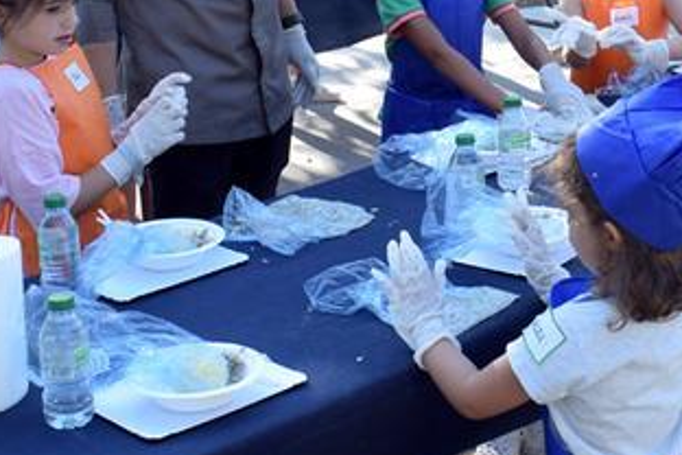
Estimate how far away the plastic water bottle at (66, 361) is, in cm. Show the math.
Endpoints: (61, 291), (69, 430)
True size ≈ 20.2 cm
Size in pixels = √((69 - 61)² + (430 - 291)²) = 139 px
Focal length ≈ 1520 px
Distance = focal length · true size / size in pixels = 1520 · 20.2 / 139 = 220.9 cm
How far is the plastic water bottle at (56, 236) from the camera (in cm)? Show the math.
Endpoints: (54, 192), (62, 290)
True size ≈ 17.0 cm
Size in pixels = √((62 - 54)² + (290 - 192)²) = 98 px
Distance = focal length · true size / size in pixels = 1520 · 17.0 / 98 = 263.7 cm
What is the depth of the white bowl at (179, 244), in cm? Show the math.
Endpoints: (138, 238), (223, 238)
True size ≈ 16.4 cm
Size in pixels = 223 - 138 = 85 px
Distance = focal length · true size / size in pixels = 1520 · 16.4 / 85 = 293.3 cm
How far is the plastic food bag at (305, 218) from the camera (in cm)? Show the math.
Endpoints: (223, 206), (371, 221)
True size ≈ 30.1 cm
Size in pixels = √((371 - 223)² + (221 - 206)²) = 149 px
Distance = focal length · true size / size in pixels = 1520 · 30.1 / 149 = 307.1 cm
